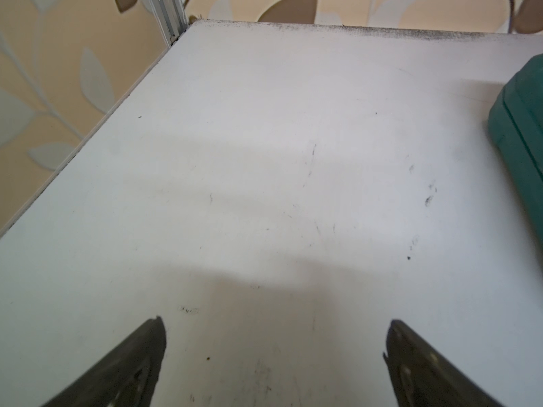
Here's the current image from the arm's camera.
Q: What's the depth to the matt white table @ (266, 158)?
A: around 19.4 cm
Q: So how far away from us is point (506, 139) in this picture?
A: around 16.9 cm
Q: Where along the depth axis is point (222, 323), counting from the camera?
A: around 13.2 cm
Q: Let me check the distance from the matt white table @ (266, 158) to point (515, 203).
A: around 18.3 cm
Q: At what distance from the camera does point (515, 203) appear?
A: around 15.8 cm
